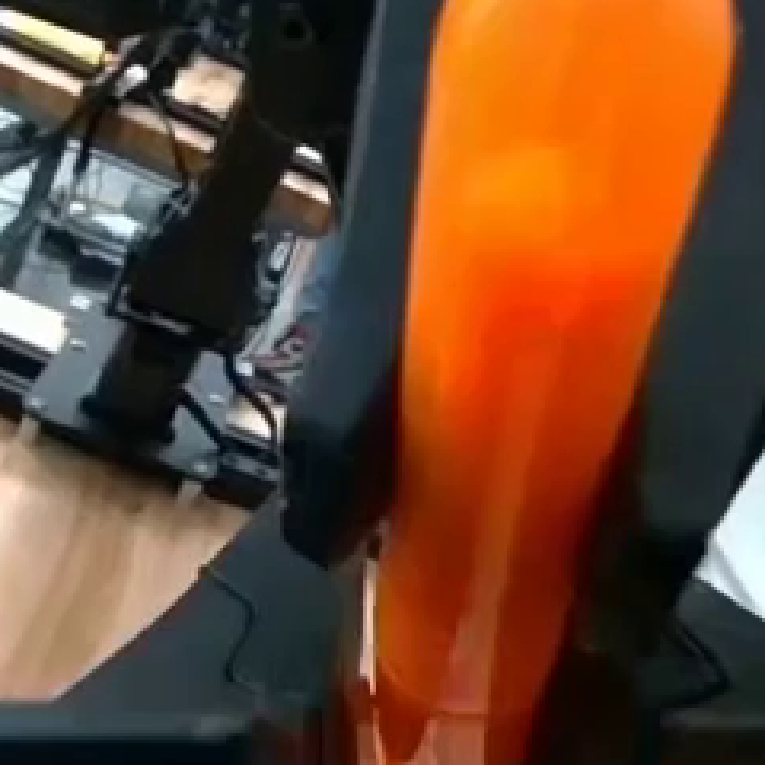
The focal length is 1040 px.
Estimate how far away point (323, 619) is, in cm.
6.8
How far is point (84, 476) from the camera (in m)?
0.632
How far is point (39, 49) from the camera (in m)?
1.759
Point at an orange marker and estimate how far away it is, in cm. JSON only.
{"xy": [588, 30], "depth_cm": 4.4}
